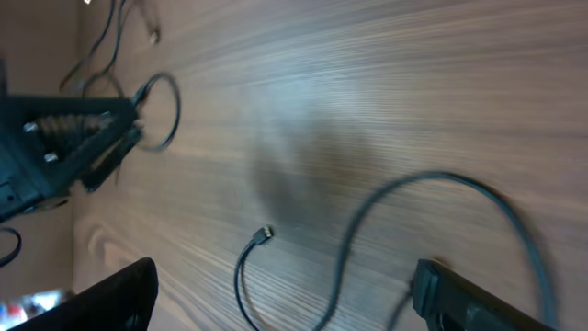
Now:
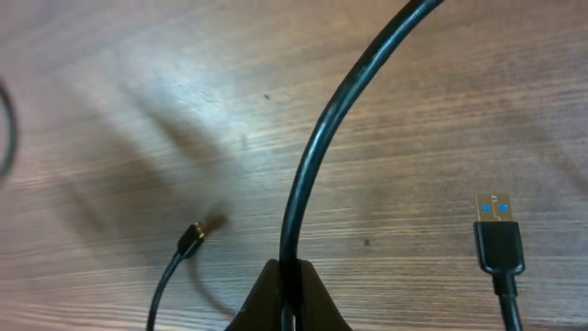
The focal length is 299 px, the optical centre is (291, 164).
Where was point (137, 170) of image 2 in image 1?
[235, 163]
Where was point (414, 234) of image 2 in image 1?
[382, 259]
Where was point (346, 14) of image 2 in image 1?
[375, 103]
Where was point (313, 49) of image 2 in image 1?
[350, 120]
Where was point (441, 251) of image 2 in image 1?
[396, 275]
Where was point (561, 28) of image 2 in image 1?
[509, 153]
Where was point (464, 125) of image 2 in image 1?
[430, 198]
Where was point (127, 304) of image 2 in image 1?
[211, 242]
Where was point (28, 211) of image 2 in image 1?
[174, 168]
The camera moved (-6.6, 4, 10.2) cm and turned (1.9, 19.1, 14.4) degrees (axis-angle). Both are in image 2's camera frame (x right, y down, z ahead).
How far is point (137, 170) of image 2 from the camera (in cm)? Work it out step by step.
Match in image 1: (235, 163)
Lens distortion: small
Corrected for the turn = (235, 163) rotated by (-1.9, -19.1, -14.4) degrees = (125, 203)
Shift in y = 203 − 170 = 33 px
Pixels from centre = 203 − 164 = 39 px
Depth = (focal length × move down − pixels from centre × move ahead) ÷ shift = (299 × 4 − 39 × 10.2) ÷ 33 = (1196 − 397.8) ÷ 33 = 798.2 ÷ 33 = 24.2 cm
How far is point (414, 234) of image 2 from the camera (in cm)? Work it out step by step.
Match in image 1: (382, 259)
Lens distortion: small
Corrected for the turn = (382, 259) rotated by (-1.9, -19.1, -14.4) degrees = (302, 252)
Shift in x = 302 − 414 = -112 px
Pixels from centre = 302 − 291 = 11 px
Depth = (focal length × move right − pixels from centre × move ahead) ÷ shift = (299 × (-6.6) − 11 × 10.2) ÷ (-112) = (-1973.4 − 112.2) ÷ (-112) = -2085.6 ÷ (-112) = 18.6 cm
